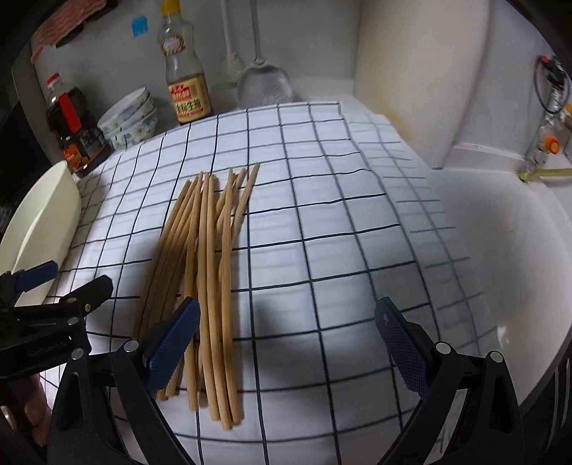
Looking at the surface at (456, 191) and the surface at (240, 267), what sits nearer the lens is the surface at (240, 267).
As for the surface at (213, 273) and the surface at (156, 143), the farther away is the surface at (156, 143).
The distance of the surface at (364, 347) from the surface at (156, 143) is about 383 millimeters.
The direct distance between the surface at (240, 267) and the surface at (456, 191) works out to 277 millimeters.
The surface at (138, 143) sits 303 millimeters from the camera.
